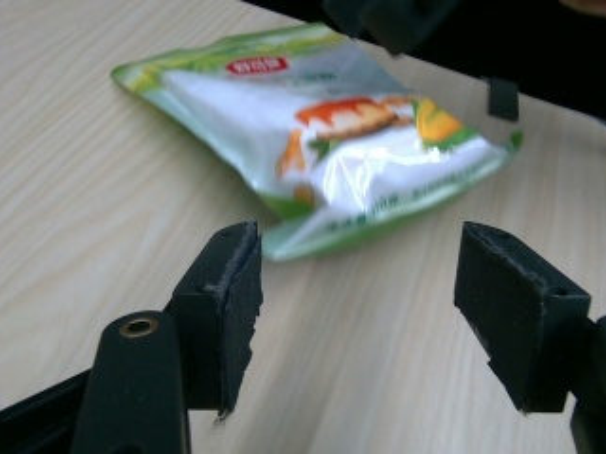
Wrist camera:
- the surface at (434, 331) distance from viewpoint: 18 cm
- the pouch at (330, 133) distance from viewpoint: 16 cm
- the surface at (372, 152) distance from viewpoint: 16 cm
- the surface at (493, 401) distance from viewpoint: 16 cm
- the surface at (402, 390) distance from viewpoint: 16 cm
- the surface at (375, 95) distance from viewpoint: 19 cm
